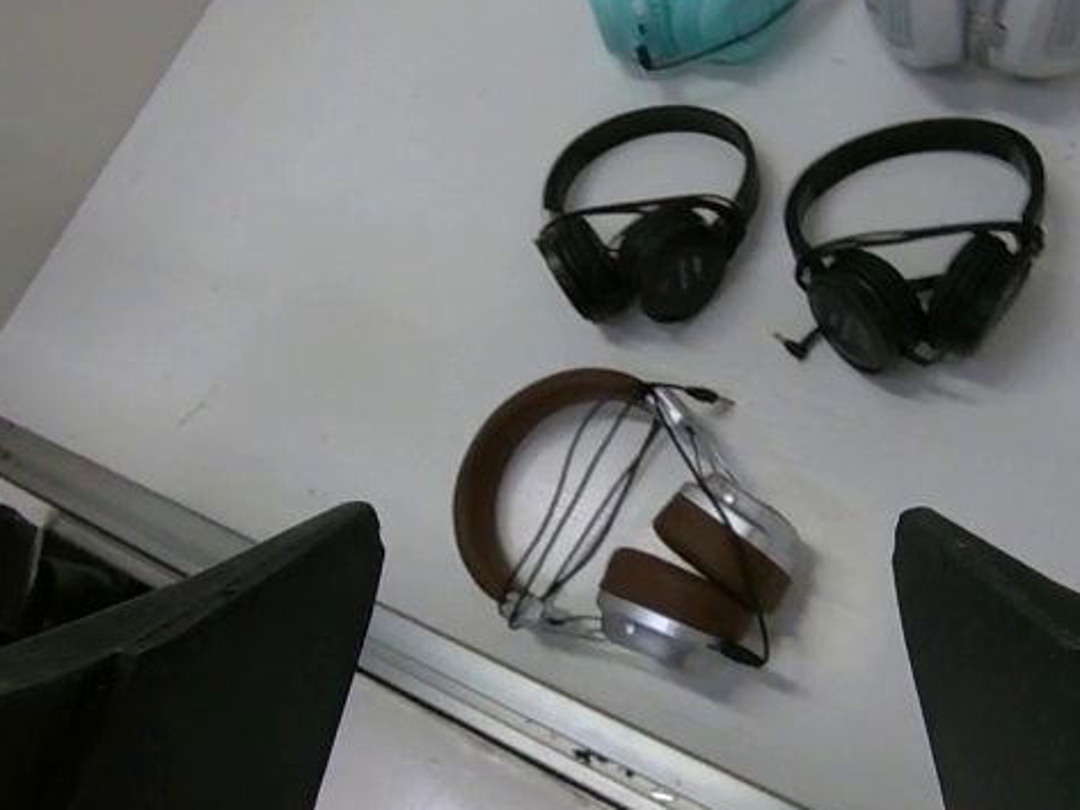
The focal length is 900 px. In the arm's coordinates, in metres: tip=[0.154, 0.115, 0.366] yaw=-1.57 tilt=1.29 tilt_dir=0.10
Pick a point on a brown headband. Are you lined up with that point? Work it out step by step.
Brown headband: at (552, 394)
Spot straight below the gripper: (882, 709)
Offset right in the picture ≈ -0.181 m
Offset up in the picture ≈ 0.185 m
Picture right, in the arm's axes = (cos(yaw), sin(yaw)) = (cos(-1.57), sin(-1.57)) = (0.001, -1.000)
Picture up, in the arm's axes = (-sin(yaw), cos(yaw)) = (1.000, 0.001)
Move = offset right × picture right + offset up × picture up = -0.181 × (0.001, -1.000) + 0.185 × (1.000, 0.001) = (0.185, 0.181) m
Target = tip + move = (0.154, 0.115) + (0.185, 0.181) = (0.339, 0.296) m
Length of the move = √(0.185² + 0.181²) = 0.259 m
Lined up (within 0.02 m)? 0.259 ≥ 0.02, so no
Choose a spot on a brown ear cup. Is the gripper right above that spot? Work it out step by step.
Brown ear cup: at (639, 577)
Spot straight below the gripper: (882, 709)
Offset right in the picture ≈ -0.105 m
Offset up in the picture ≈ 0.058 m
Picture right, in the arm's axes = (cos(yaw), sin(yaw)) = (cos(-1.57), sin(-1.57)) = (0.001, -1.000)
Picture up, in the arm's axes = (-sin(yaw), cos(yaw)) = (1.000, 0.001)
Move = offset right × picture right + offset up × picture up = -0.105 × (0.001, -1.000) + 0.058 × (1.000, 0.001) = (0.058, 0.105) m
Target = tip + move = (0.154, 0.115) + (0.058, 0.105) = (0.212, 0.220) m
Length of the move = √(0.058² + 0.105²) = 0.120 m
Lined up (within 0.02 m)? 0.120 ≥ 0.02, so no
